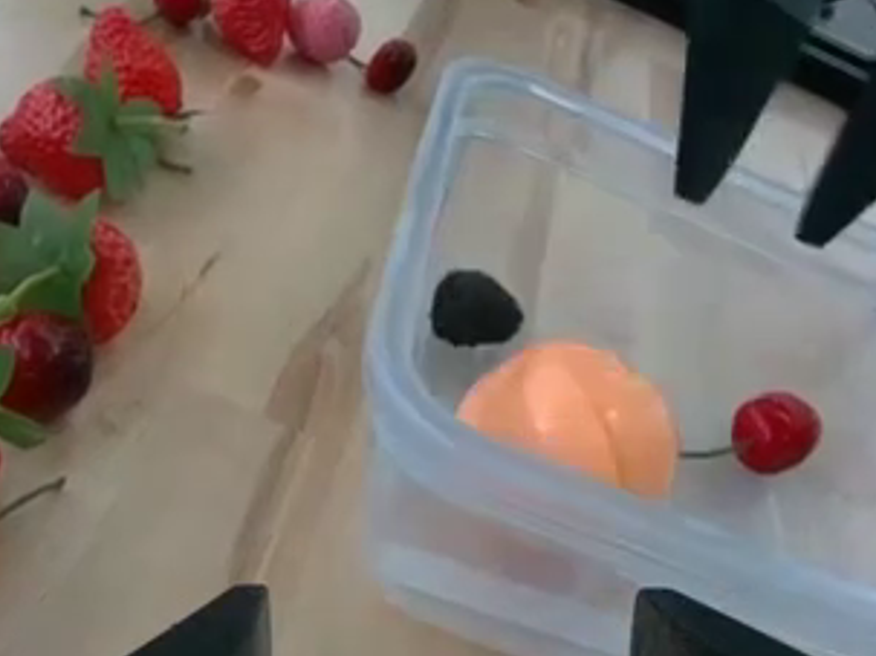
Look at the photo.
**teleop here, will the red cherry at 776,420 fit between the pads at 0.01 m open?
[a] Yes
[b] No**
[b]

**depth of the dark berry at 472,304
[a] 0.175 m
[b] 0.281 m**
[b]

